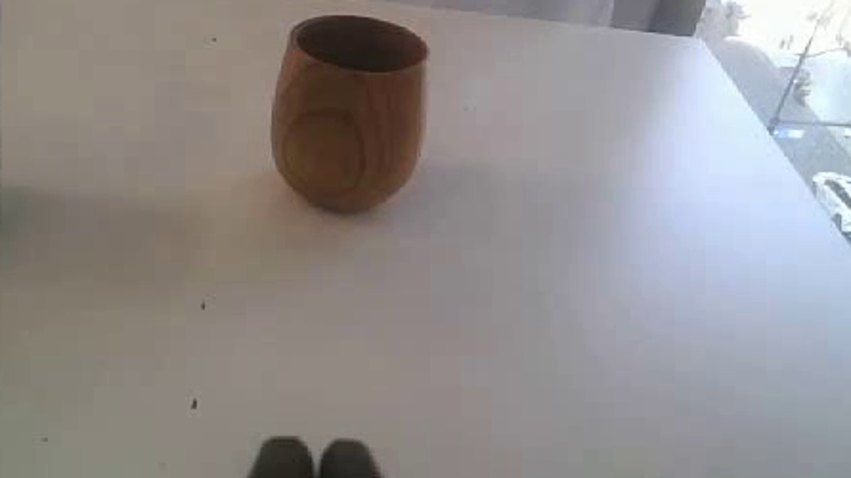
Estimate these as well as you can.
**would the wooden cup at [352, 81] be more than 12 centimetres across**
no

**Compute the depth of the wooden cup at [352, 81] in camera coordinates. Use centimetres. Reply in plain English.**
40.8 centimetres from the camera.

